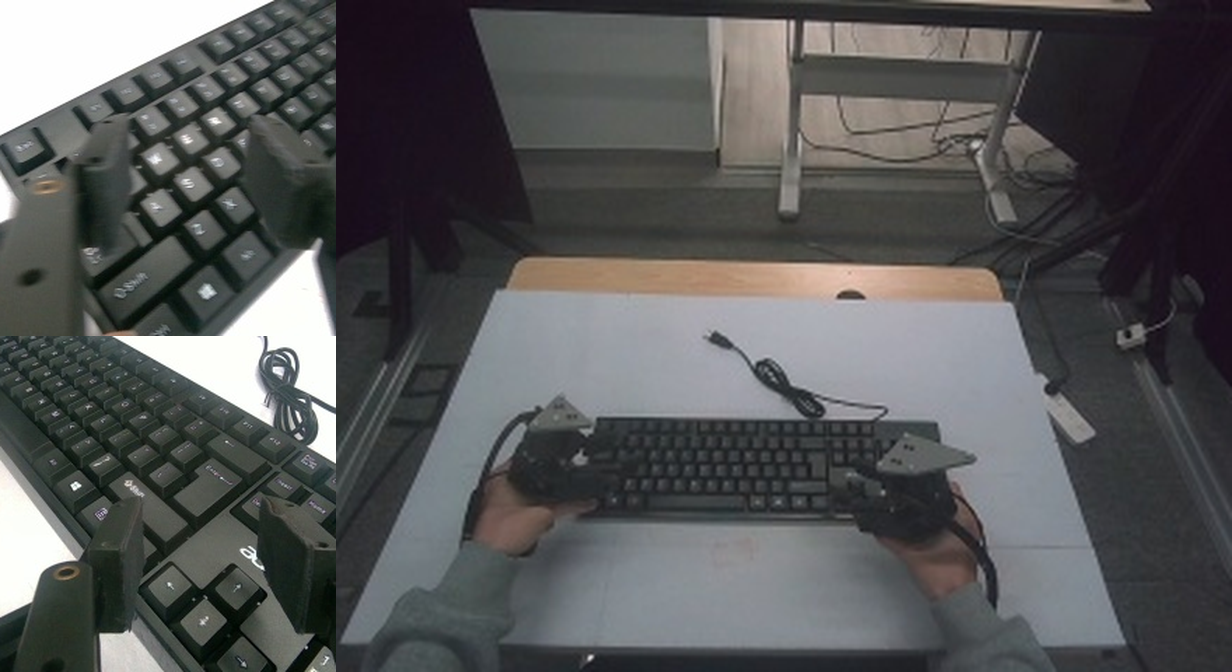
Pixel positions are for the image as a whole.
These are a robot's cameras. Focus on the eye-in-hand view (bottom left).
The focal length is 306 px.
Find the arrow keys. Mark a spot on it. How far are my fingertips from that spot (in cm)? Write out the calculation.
Where the fingertips would meet: at (198, 521), depth ≈ 11.2 cm
Arrow keys: at (171, 587), depth ≈ 12.3 cm
Ahead = object depth − fingertip depth = 12.3 − 11.2 = 1.1 cm
Right of the fingertips ≈ -1.0 cm
Down from the fingertips ≈ 2.7 cm
Straight-line distance = √(ahead² + right² + down²) = √(1.1² + (-1.0)² + 2.7²) = 3.1 cm
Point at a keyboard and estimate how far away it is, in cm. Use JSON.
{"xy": [89, 405], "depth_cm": 19.5}
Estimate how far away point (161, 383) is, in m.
0.21
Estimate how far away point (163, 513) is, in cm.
14.4
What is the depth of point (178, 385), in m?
0.20
